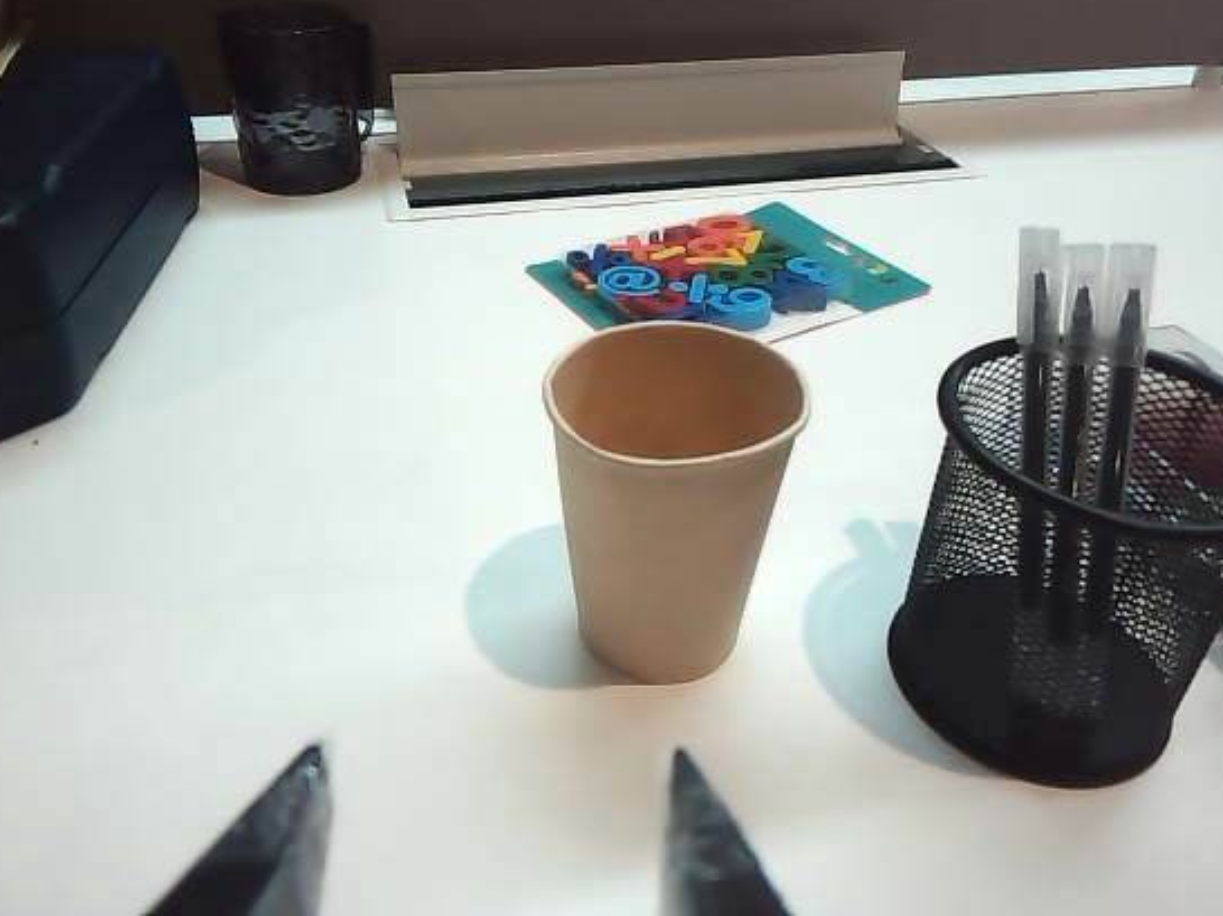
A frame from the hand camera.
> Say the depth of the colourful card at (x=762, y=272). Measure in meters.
0.528
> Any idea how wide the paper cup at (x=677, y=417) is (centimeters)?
6.1
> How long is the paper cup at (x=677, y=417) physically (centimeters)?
10.8
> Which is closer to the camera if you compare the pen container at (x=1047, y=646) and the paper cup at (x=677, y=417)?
pen container
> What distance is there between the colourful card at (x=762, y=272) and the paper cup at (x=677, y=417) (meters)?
0.221
